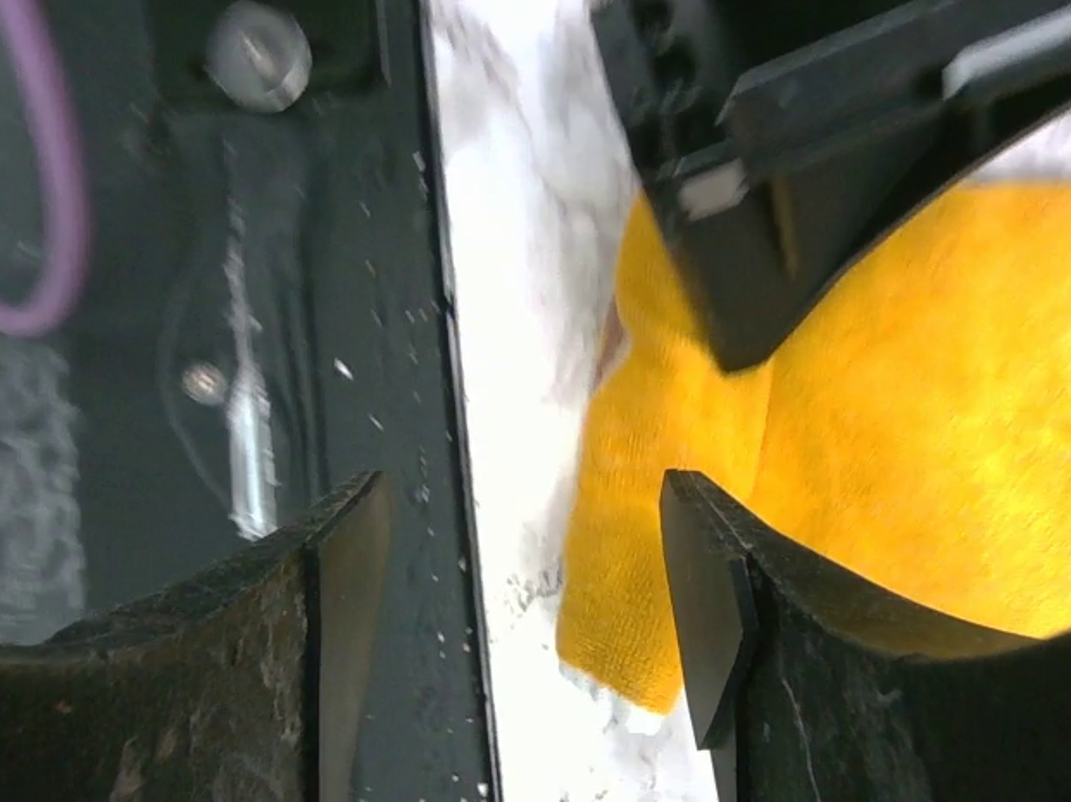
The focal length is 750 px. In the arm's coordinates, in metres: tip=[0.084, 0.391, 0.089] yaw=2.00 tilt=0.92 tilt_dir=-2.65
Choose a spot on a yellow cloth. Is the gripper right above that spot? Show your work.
Yellow cloth: pixel (1006, 430)
Spot straight below the gripper: (559, 465)
Error right in the picture ≈ 0.122 m
Error up in the picture ≈ 0.009 m
Picture right, in the arm's axes = (cos(yaw), sin(yaw)) = (cos(2.00), sin(2.00)) = (-0.416, 0.909)
Picture up, in the arm's axes = (-sin(yaw), cos(yaw)) = (-0.909, -0.416)
Move = error right × picture right + error up × picture up = 0.122 × (-0.416, 0.909) + 0.009 × (-0.909, -0.416) = (-0.059, 0.107) m
New position = tip + move = (0.084, 0.391) + (-0.059, 0.107) = (0.025, 0.498) m
Length of the move = √((-0.059)² + 0.107²) = 0.122 m
Lined up (within 0.02 m)? 0.122 ≥ 0.02, so no
